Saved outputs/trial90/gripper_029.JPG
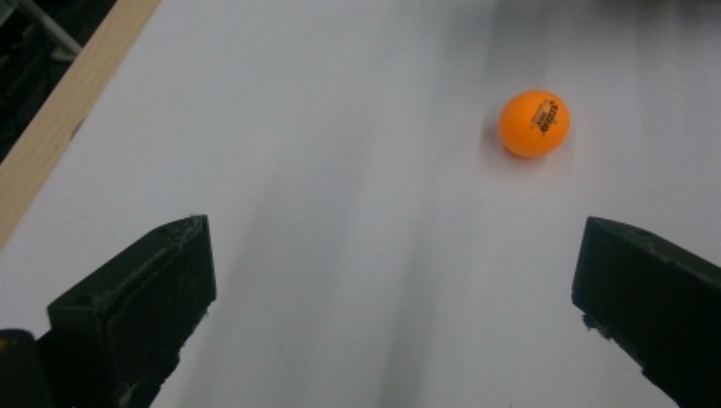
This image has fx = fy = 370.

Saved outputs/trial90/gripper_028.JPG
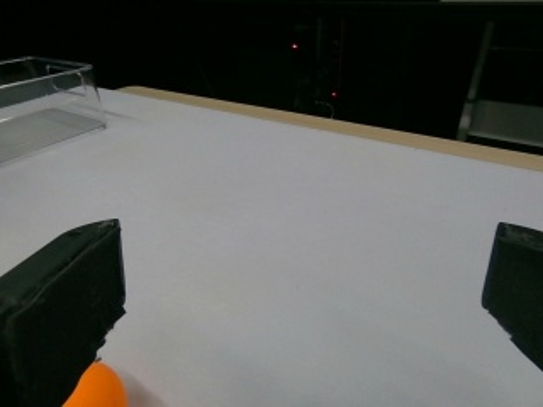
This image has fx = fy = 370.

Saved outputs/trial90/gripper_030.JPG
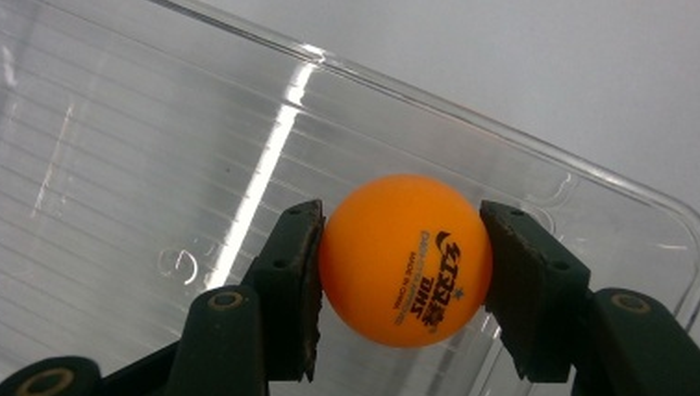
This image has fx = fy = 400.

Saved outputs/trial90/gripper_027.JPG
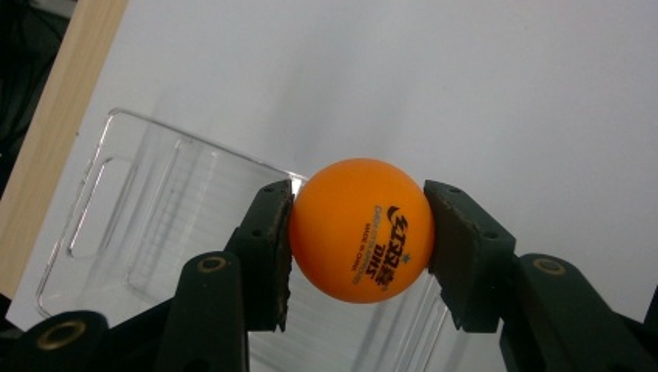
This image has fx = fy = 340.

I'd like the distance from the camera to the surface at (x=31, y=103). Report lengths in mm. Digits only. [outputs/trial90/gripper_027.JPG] 1258
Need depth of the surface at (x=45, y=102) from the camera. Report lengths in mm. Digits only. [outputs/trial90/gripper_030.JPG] 177
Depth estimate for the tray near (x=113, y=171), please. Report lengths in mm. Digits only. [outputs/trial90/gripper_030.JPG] 173
